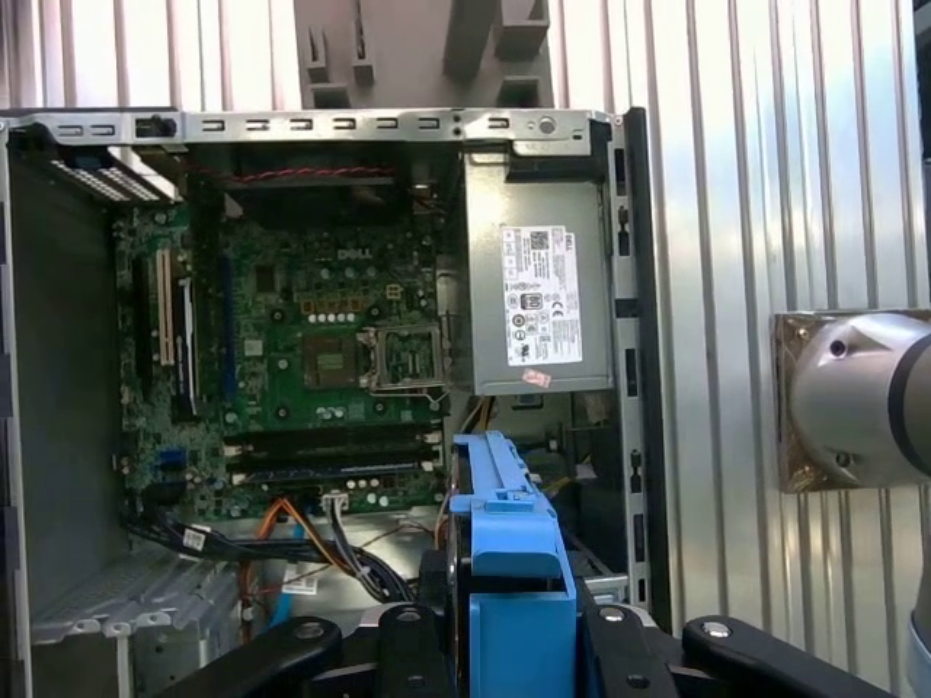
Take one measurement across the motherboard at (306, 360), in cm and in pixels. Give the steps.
Actual size ~ 24.5 cm
Endpoints: (121, 363), (445, 359)
Size in the image = sqrt((445 - 121)**2 + (363 - 359)**2) = 324 px
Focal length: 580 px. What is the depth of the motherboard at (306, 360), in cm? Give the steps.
Distance = focal length * actual size / size in the image = 580 * 24.5 / 324 = 43.9 cm
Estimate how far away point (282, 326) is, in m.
0.447
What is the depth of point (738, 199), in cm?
50.7
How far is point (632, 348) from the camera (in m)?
0.319
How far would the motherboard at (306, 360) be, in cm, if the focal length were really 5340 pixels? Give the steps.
Distance = focal length * actual size / size in the image = 5340 * 24.5 / 324 = 403.8 cm
